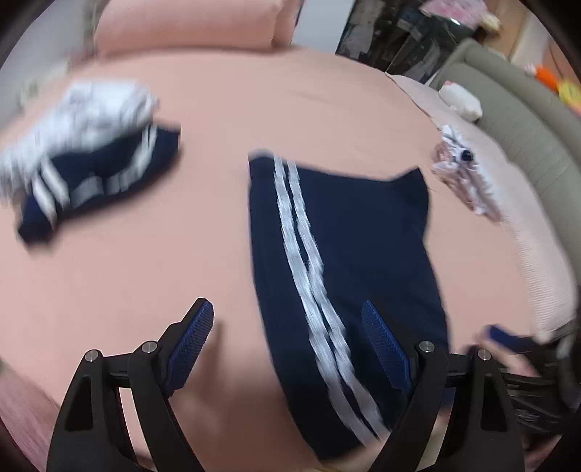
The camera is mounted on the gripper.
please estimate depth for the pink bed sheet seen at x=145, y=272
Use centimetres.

14.3 centimetres, roughly.

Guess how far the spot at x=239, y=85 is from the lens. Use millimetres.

The depth is 345 millimetres.

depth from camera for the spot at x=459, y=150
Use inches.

Approximately 11.9 inches.

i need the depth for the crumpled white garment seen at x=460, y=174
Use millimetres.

Somewhere near 308 millimetres.

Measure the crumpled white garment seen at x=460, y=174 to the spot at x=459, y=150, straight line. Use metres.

Straight line: 0.050 metres.

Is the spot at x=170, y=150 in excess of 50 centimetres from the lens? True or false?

False.

